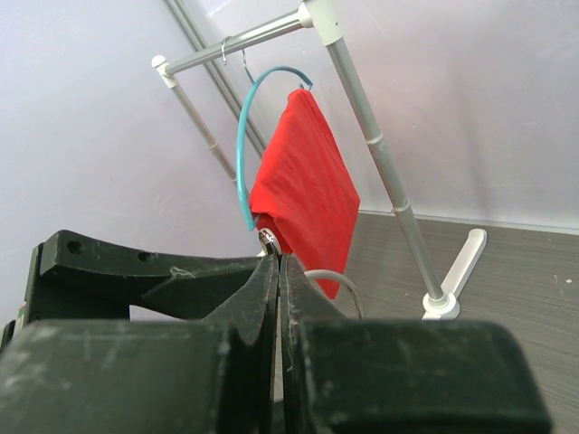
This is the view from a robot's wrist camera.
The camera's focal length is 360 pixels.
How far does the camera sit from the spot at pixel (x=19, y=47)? 67.8 centimetres
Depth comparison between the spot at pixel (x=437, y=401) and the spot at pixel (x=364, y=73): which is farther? the spot at pixel (x=364, y=73)
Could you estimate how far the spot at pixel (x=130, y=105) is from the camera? 82.1 centimetres
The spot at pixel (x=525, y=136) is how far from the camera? 58.8 centimetres
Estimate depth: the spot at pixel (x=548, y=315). 54.6 centimetres
